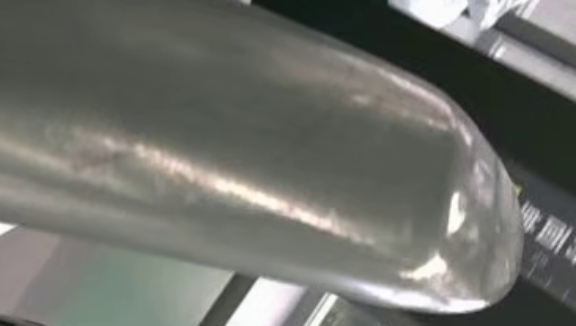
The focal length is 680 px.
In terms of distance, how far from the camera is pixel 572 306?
33.4 centimetres

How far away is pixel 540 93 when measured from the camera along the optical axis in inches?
14.59

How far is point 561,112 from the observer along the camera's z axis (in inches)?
14.37

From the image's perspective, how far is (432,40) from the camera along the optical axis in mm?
397

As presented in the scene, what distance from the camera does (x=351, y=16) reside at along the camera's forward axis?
414 millimetres

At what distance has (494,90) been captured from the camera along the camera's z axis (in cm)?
37.8
